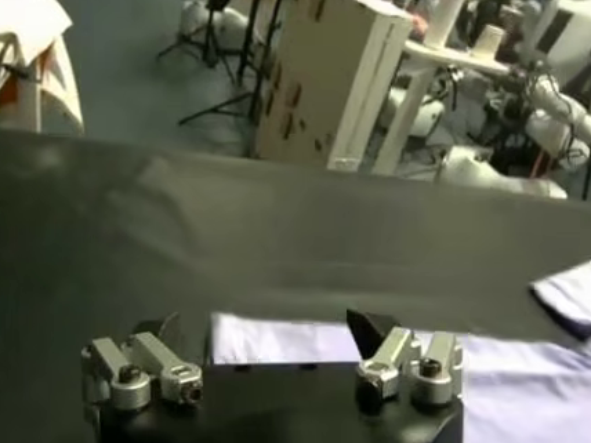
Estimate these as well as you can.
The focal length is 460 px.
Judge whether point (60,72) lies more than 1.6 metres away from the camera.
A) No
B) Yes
A

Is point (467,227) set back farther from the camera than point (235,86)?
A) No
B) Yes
A

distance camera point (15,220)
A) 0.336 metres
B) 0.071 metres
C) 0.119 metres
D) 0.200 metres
A

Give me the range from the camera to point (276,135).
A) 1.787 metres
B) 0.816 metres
A

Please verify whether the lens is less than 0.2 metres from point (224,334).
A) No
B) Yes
A

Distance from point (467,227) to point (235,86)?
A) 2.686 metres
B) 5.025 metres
A

